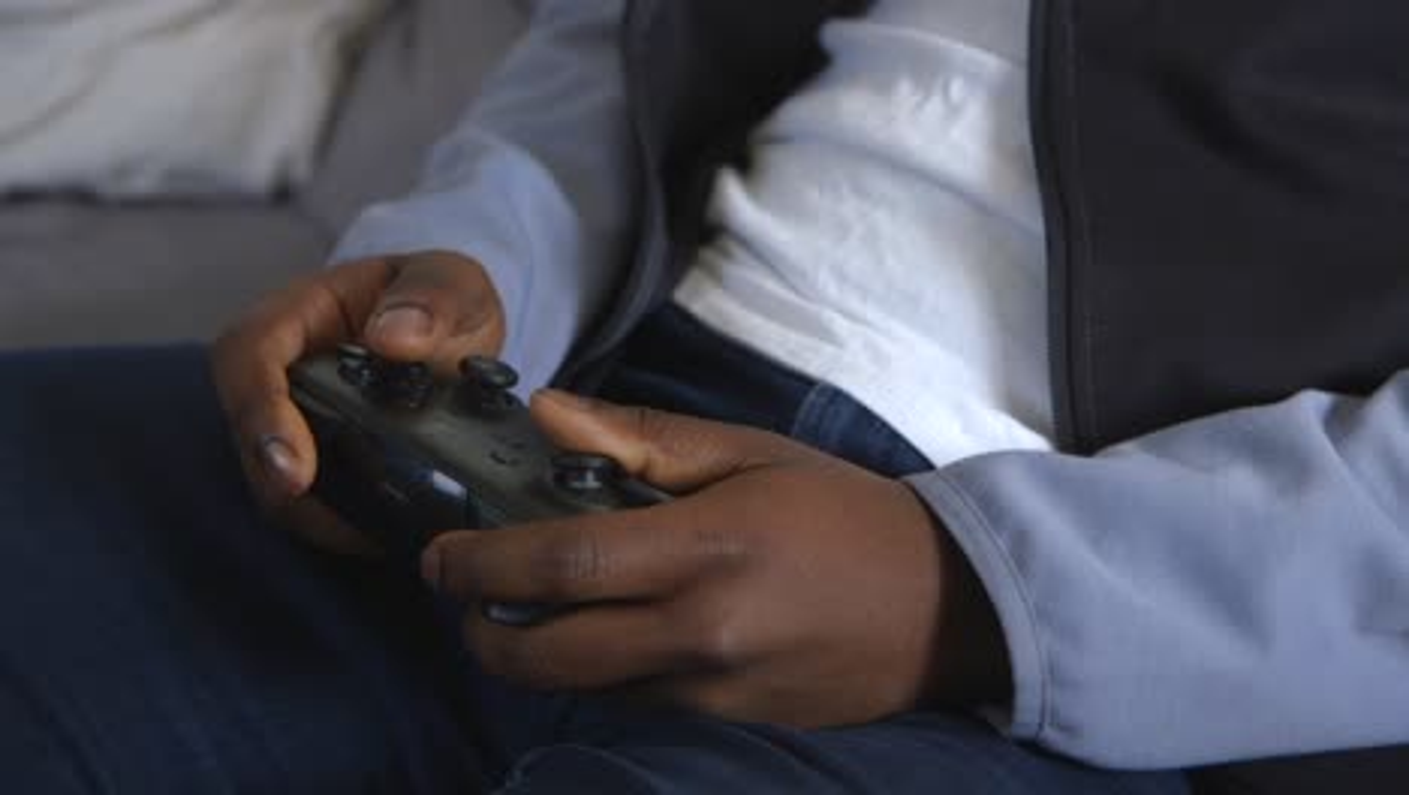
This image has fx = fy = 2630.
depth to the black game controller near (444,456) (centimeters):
77.4
